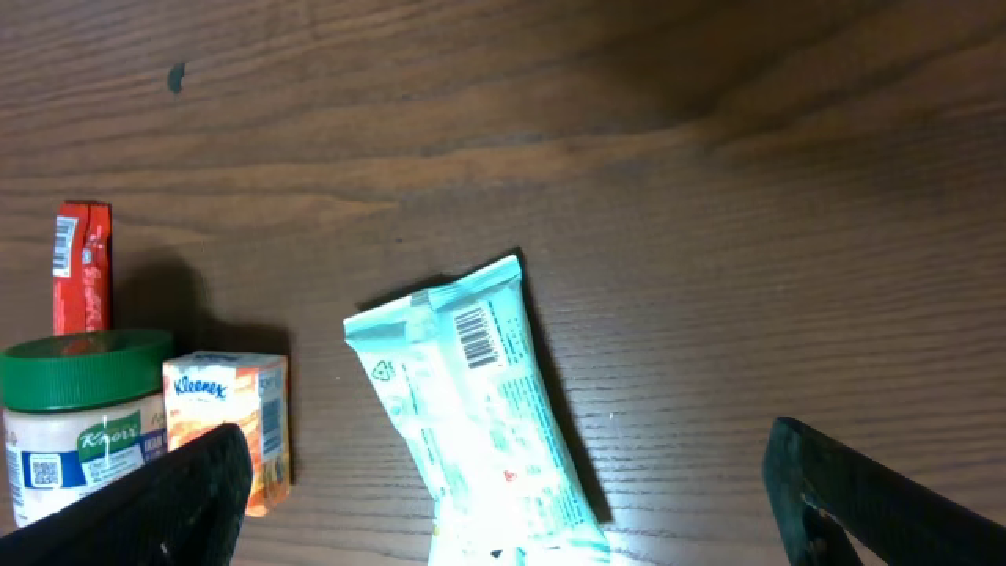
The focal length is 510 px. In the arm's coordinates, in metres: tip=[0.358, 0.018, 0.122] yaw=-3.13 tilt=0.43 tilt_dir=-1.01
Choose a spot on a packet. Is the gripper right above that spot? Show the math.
Packet: at (442, 343)
Going straight down, the gripper lands at: (570, 342)
Offset right in the image: about -0.051 m
Offset up in the image: about 0.001 m
Image right, in the arm's axes = (cos(yaw), sin(yaw)) = (cos(-3.13), sin(-3.13)) = (-1.000, -0.012)
Image up, in the arm's axes = (-sin(yaw), cos(yaw)) = (0.012, -1.000)
Move = offset right * image right + offset up * image up = -0.051 * (-1.000, -0.012) + 0.001 * (0.012, -1.000) = (0.051, 0.000) m
Target = tip + move = (0.358, 0.018) + (0.051, 0.000) = (0.409, 0.018) m
Distance to move = sqrt(0.051^2 + 0.000^2) = 0.051 m
Lined up (within 0.02 m)? 0.051 >= 0.02, so no
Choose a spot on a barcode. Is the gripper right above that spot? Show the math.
Barcode: at (469, 321)
Going straight down, the gripper lands at: (570, 342)
Offset right in the image: about -0.041 m
Offset up in the image: about 0.009 m
Image right, in the arm's axes = (cos(yaw), sin(yaw)) = (cos(-3.13), sin(-3.13)) = (-1.000, -0.012)
Image up, in the arm's axes = (-sin(yaw), cos(yaw)) = (0.012, -1.000)
Move = offset right * image right + offset up * image up = -0.041 * (-1.000, -0.012) + 0.009 * (0.012, -1.000) = (0.041, -0.009) m
Target = tip + move = (0.358, 0.018) + (0.041, -0.009) = (0.399, 0.009) m
Distance to move = sqrt(0.041^2 + (-0.009)^2) = 0.042 m
Lined up (within 0.02 m)? 0.042 >= 0.02, so no
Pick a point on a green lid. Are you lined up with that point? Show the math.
Green lid: at (71, 371)
Going straight down, the gripper lands at: (570, 342)
Offset right in the image: about -0.211 m
Offset up in the image: about -0.014 m
Image right, in the arm's axes = (cos(yaw), sin(yaw)) = (cos(-3.13), sin(-3.13)) = (-1.000, -0.012)
Image up, in the arm's axes = (-sin(yaw), cos(yaw)) = (0.012, -1.000)
Move = offset right * image right + offset up * image up = -0.211 * (-1.000, -0.012) + (-0.014) * (0.012, -1.000) = (0.211, 0.017) m
Target = tip + move = (0.358, 0.018) + (0.211, 0.017) = (0.569, 0.035) m
Distance to move = sqrt(0.211^2 + 0.017^2) = 0.212 m
Lined up (within 0.02 m)? 0.212 >= 0.02, so no
